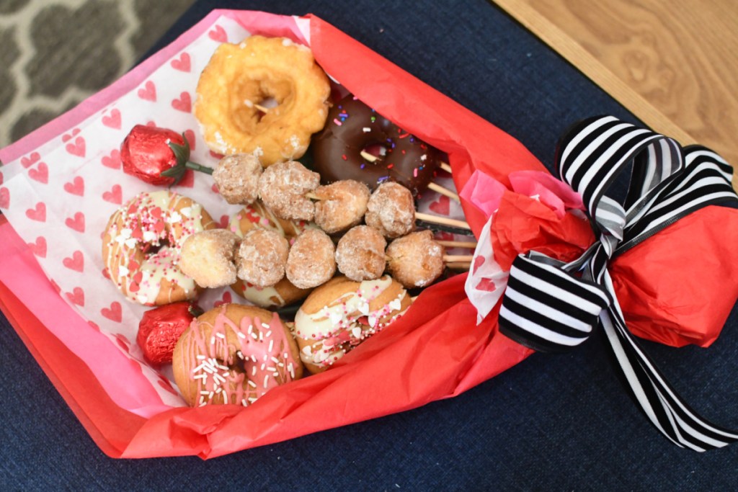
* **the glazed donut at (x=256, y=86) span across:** 85 millimetres
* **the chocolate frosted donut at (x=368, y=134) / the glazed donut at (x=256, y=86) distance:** 81 millimetres
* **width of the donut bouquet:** 255 millimetres
